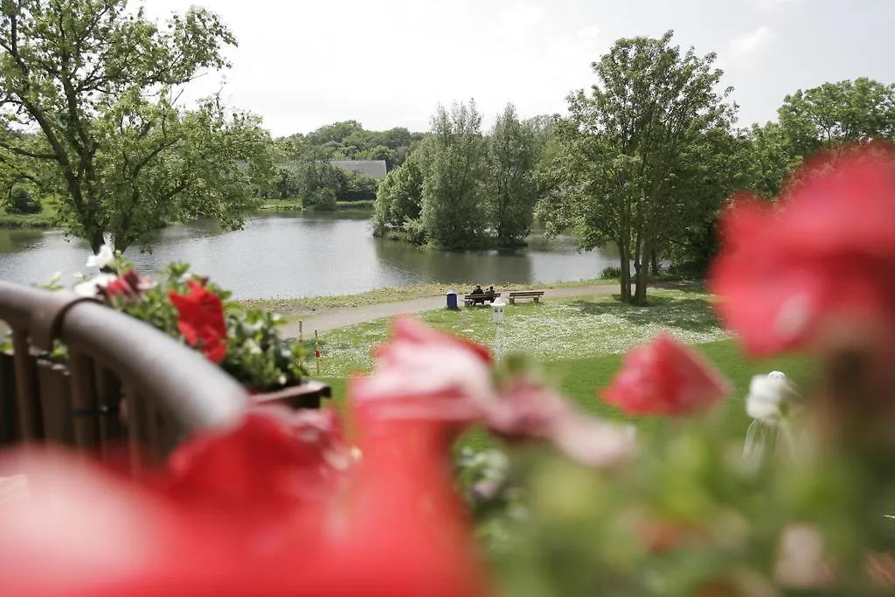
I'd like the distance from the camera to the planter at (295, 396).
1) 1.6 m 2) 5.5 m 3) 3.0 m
3)

